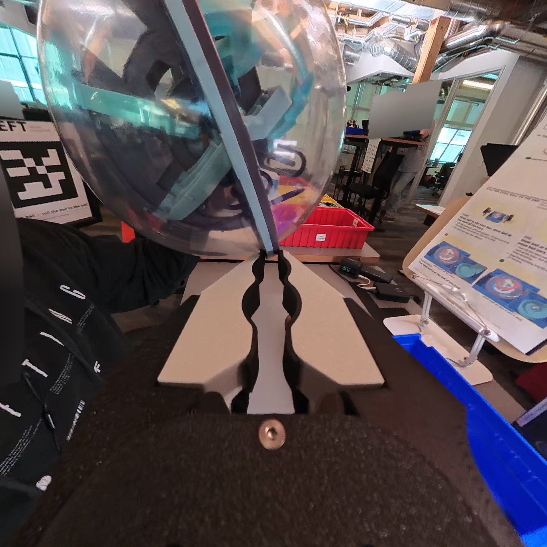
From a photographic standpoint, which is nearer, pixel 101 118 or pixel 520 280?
pixel 101 118

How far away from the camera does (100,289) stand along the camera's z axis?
0.42m

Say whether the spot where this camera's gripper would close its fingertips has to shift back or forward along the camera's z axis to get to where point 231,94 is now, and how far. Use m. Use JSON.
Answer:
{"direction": "back", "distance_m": 0.078}

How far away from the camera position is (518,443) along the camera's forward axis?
335 millimetres

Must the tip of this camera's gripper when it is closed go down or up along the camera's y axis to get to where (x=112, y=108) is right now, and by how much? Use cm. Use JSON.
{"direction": "up", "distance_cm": 4.7}

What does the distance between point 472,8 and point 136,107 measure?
4940 millimetres

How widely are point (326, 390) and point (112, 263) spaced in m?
0.48

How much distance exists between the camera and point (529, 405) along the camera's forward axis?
4.494ft

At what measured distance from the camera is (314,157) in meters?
0.11

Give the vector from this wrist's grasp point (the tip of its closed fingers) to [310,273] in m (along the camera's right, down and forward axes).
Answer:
(0.018, 0.014, -0.043)

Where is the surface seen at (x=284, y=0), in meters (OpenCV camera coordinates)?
(0.004, -0.102, 0.086)

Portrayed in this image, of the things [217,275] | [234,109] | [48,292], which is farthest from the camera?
[217,275]

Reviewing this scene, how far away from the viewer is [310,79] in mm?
95

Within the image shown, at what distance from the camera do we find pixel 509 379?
149.7 centimetres

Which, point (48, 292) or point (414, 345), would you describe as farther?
point (414, 345)

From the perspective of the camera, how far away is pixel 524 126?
3661 millimetres

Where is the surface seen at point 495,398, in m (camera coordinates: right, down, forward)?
(0.482, 0.272, 0.499)

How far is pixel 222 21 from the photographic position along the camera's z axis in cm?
7.8

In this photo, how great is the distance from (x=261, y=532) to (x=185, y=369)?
0.04 m

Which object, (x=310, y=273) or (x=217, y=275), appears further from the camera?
(x=217, y=275)

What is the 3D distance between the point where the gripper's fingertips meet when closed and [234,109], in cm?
8.7

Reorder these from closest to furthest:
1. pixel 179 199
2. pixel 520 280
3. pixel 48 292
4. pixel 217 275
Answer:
pixel 179 199
pixel 48 292
pixel 520 280
pixel 217 275

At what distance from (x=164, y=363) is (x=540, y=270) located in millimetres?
607

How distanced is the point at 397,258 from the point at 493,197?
2.57m

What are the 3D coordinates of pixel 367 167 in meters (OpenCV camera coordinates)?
(0.998, -1.124, 2.424)

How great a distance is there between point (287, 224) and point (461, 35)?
5072 millimetres

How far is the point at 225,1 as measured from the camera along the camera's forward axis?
0.254ft
